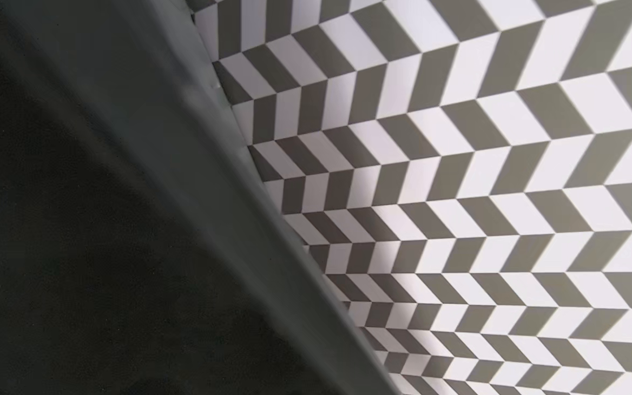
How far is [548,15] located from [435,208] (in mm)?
111

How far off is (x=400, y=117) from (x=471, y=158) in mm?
46

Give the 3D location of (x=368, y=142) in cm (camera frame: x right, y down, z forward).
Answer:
(3.5, -3.2, 22.8)

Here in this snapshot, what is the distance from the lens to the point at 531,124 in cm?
17.3

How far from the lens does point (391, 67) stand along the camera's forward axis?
0.201m

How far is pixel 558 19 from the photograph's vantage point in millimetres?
148

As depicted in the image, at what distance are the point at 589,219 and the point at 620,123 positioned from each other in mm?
50

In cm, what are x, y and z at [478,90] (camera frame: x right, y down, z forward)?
(8.4, -5.1, 18.1)

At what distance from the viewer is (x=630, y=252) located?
0.550ft

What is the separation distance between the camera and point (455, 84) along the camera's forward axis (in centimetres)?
18.6

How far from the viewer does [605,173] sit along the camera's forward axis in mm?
161

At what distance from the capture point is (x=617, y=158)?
0.156m

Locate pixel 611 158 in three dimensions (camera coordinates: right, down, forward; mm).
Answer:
(144, -19, 157)

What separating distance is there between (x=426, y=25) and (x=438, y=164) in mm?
69

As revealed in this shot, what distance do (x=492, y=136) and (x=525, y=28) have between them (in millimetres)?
50

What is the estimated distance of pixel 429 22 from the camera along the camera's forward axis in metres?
0.180

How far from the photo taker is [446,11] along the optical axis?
0.570 feet
